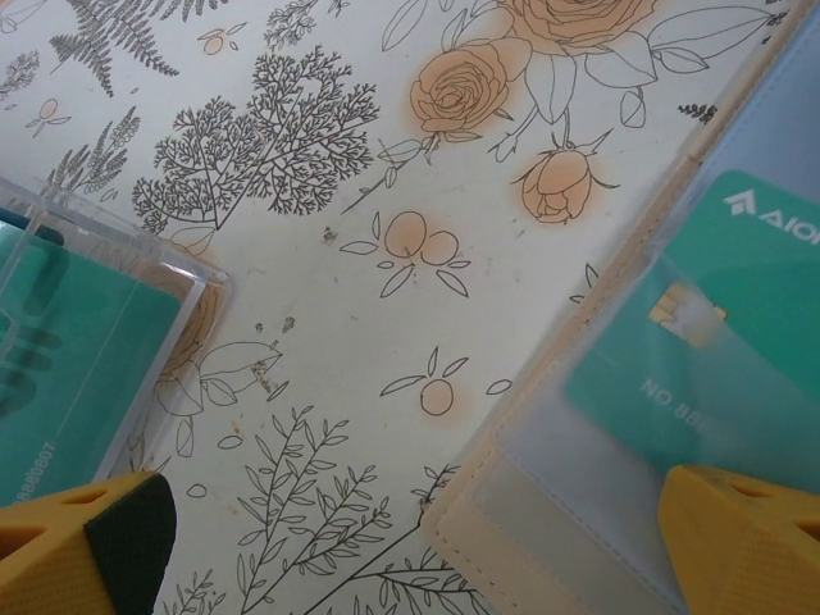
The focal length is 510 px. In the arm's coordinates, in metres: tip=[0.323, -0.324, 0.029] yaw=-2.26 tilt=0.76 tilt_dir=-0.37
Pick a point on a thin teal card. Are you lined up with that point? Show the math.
Thin teal card: at (698, 374)
Where the gripper would land if it went straight down: (443, 486)
Offset right in the image ≈ 0.052 m
Offset up in the image ≈ 0.020 m
Image right, in the arm's axes = (cos(yaw), sin(yaw)) = (cos(-2.26), sin(-2.26)) = (-0.636, -0.772)
Image up, in the arm's axes = (-sin(yaw), cos(yaw)) = (0.772, -0.636)
Move = offset right * image right + offset up * image up = 0.052 * (-0.636, -0.772) + 0.020 * (0.772, -0.636) = (-0.018, -0.053) m
New position = tip + move = (0.323, -0.324) + (-0.018, -0.053) = (0.305, -0.377) m
Distance to move = sqrt((-0.018)^2 + (-0.053)^2) = 0.056 m
Lined up (within 0.02 m)? 0.056 >= 0.02, so no
